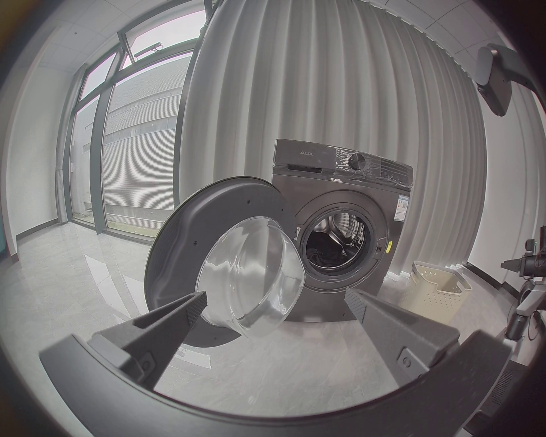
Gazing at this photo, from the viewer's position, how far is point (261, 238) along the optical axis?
0.34 meters

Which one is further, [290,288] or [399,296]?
[399,296]

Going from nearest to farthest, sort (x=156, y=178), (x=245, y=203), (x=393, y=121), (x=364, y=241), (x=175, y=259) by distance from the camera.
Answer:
(x=175, y=259), (x=245, y=203), (x=364, y=241), (x=393, y=121), (x=156, y=178)

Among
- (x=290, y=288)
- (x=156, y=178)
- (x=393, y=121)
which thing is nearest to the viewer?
(x=290, y=288)

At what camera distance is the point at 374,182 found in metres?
0.47

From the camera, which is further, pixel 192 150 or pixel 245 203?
pixel 192 150

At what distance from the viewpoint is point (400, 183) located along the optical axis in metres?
0.46

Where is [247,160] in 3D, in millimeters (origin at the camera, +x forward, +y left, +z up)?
(874, 153, 357)

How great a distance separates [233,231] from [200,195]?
0.09 m

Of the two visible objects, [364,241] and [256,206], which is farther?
[364,241]

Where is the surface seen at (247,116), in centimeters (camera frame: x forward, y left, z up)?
(78.6, 14.9, 62.1)

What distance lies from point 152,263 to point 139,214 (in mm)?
1695

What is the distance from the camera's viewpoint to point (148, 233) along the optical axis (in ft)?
4.39

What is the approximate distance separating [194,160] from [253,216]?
0.86m

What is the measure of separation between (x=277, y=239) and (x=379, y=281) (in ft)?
2.00

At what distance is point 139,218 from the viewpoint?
130.6cm

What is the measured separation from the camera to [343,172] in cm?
47.1

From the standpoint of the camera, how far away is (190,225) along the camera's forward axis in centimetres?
20.6

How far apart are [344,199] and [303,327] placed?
0.66 meters

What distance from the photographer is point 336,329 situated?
0.62 meters

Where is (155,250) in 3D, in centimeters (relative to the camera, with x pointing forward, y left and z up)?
(18.6, 17.8, -5.0)

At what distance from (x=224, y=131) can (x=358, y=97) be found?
3.120 ft

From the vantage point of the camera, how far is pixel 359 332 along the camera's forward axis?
23.11 inches
